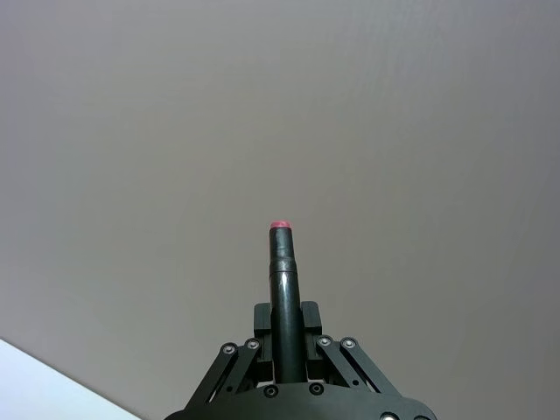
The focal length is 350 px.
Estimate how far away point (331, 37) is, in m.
0.27
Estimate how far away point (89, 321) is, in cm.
35.9
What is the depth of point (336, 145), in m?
0.27
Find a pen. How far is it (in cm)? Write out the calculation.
Position in the image: (282, 293)
Endpoints: (270, 302), (300, 301)
Span in pixels = sqrt((300 - 270)**2 + (302 - 301)**2) = 30 px
Physical span ~ 1.3 cm
Distance = focal length * physical span / span in pixels = 350 * 1.3 / 30 = 15.2 cm
